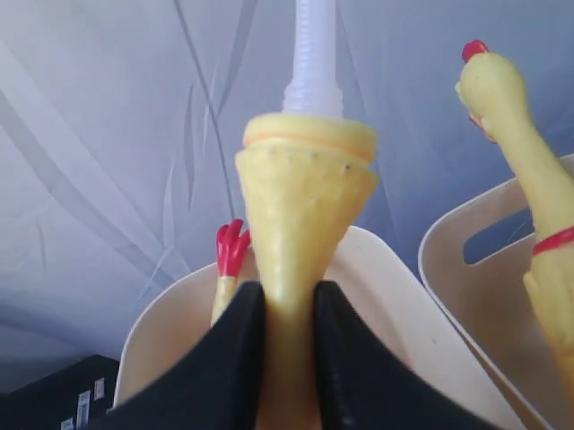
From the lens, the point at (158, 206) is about 0.439 metres away.
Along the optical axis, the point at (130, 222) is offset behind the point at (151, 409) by 0.382 metres.
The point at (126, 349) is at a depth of 0.266 metres.
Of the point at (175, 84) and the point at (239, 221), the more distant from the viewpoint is the point at (175, 84).
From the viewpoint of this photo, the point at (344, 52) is 0.400 metres away.
